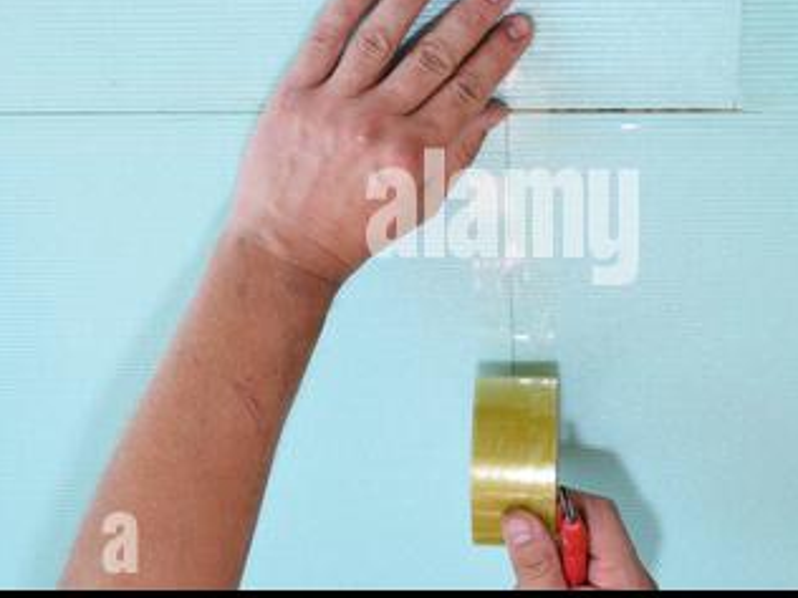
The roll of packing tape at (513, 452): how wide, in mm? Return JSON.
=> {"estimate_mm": 46}
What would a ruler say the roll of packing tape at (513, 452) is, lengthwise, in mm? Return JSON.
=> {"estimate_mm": 93}
